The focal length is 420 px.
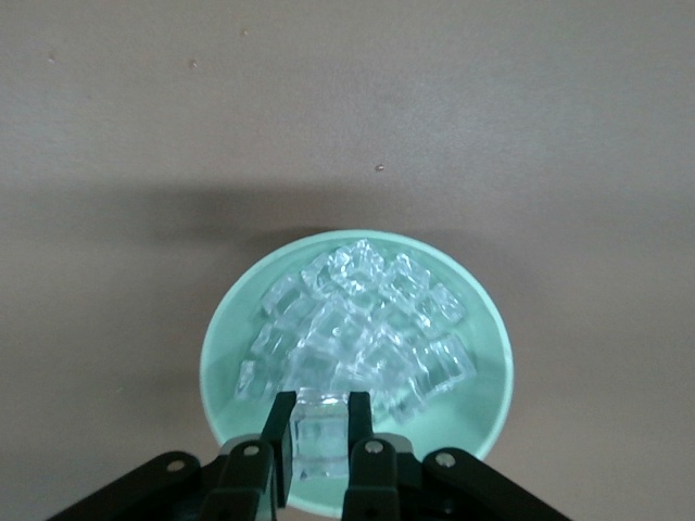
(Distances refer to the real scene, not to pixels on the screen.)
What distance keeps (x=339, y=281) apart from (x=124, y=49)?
155 mm

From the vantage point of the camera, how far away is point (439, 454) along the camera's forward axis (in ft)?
0.361

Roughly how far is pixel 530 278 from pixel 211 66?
196mm

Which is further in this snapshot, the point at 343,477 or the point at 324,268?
the point at 324,268

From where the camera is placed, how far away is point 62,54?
204mm

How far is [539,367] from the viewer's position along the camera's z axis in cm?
23.5

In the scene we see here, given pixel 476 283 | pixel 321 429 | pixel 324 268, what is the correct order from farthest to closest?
pixel 324 268
pixel 476 283
pixel 321 429

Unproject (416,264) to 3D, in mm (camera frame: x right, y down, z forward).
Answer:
(30, 1, 189)

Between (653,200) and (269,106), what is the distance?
20.2cm

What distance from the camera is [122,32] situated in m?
0.202

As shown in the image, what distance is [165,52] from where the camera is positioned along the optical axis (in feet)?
0.668

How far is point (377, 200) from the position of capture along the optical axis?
0.217 m

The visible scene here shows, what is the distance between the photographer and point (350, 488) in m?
0.093

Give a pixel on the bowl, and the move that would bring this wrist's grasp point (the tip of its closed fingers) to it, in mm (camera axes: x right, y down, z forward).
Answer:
(214, 359), offset (-49, -16, 22)

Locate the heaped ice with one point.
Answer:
[363, 319]

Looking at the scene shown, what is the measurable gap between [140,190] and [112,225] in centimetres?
2.5

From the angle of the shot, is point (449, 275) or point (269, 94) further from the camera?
point (269, 94)

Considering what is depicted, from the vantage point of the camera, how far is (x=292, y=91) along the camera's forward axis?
207 millimetres

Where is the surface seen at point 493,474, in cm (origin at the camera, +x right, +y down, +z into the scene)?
(3.5, 5.2, 10.2)
